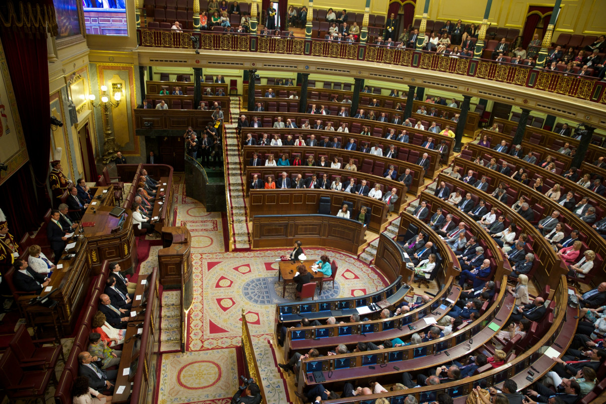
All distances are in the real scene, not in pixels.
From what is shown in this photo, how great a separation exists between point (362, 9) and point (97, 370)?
63.6 ft

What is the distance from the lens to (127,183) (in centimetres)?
1320

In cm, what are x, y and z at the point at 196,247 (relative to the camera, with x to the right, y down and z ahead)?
(-288, 124, 1123)

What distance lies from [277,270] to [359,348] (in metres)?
4.32

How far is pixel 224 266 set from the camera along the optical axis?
10523 millimetres

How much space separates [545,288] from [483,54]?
41.1 feet

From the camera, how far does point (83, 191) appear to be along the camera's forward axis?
371 inches

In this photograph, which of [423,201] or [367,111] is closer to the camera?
[423,201]

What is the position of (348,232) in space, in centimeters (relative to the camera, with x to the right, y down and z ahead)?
(124, 83, 1139)

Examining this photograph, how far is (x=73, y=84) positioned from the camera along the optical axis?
1155 cm

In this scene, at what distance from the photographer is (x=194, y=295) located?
30.9ft

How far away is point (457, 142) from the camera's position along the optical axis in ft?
50.0

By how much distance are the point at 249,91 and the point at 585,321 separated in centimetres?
1312

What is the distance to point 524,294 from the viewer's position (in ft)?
26.0

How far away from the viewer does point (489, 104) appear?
17953 millimetres

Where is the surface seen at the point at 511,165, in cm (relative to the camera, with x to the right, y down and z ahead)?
(636, -111, 1262)

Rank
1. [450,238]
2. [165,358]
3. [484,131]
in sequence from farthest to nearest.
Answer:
1. [484,131]
2. [450,238]
3. [165,358]

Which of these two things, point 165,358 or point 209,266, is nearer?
point 165,358

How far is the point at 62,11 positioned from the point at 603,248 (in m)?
13.6

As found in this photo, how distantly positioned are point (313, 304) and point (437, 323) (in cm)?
226

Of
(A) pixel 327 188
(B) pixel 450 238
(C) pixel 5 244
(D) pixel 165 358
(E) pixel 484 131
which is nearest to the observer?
(C) pixel 5 244

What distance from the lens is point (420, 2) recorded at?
19.2 meters
